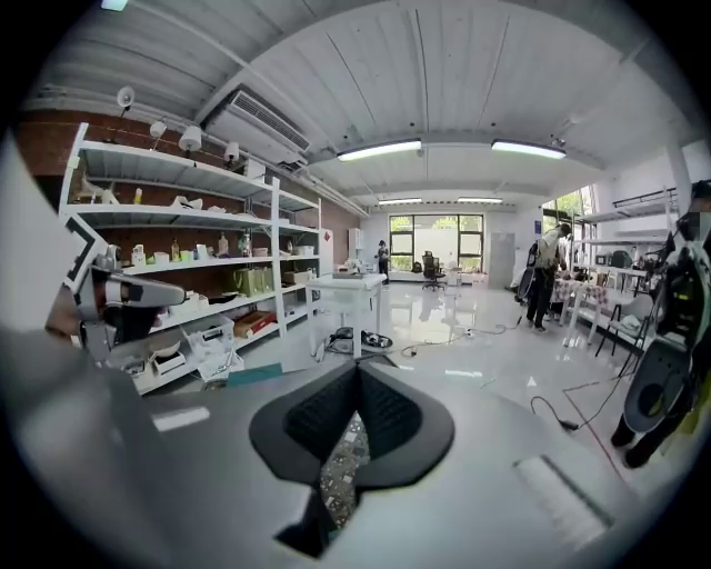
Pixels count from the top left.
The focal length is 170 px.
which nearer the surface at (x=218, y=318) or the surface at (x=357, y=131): The surface at (x=218, y=318).
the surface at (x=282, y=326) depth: 6 ft.
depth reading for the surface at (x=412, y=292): 14 ft.
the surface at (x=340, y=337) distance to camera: 6 ft.
